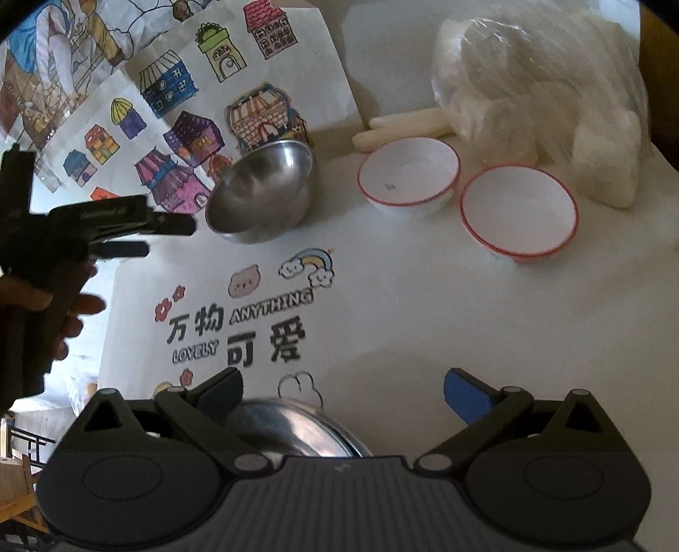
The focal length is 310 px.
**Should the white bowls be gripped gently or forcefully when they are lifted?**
Gently

**For this image, determine the depth of the tabletop at pixel x=425, y=319. Give it in centimetres.**
21.9 centimeters

**please estimate depth for the spot at x=238, y=242
Give it in centimetres.**
27.8 centimeters

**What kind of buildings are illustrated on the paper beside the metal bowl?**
Colorful cartoon houses

**What's the distance from my viewpoint to the spot at x=427, y=348, in centimetres?**
20.8 centimeters

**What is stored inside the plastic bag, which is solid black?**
The bag is clear, with pale items inside.

